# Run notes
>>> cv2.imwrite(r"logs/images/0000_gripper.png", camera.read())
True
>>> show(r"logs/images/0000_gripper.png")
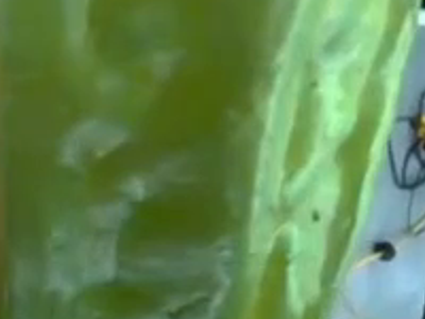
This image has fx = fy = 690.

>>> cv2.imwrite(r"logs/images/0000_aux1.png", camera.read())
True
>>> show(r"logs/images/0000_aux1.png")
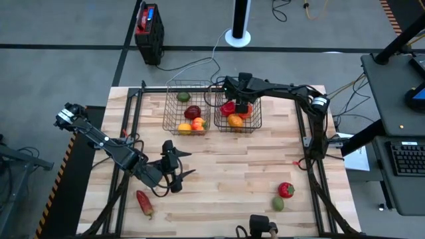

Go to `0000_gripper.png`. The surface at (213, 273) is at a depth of 68 mm.
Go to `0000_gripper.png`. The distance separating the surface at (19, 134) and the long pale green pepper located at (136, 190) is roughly 12 mm.
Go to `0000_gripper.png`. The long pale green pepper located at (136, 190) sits 63 mm from the camera.
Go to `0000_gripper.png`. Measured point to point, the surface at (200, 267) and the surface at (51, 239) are 15 mm apart.
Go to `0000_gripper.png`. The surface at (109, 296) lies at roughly 68 mm from the camera.
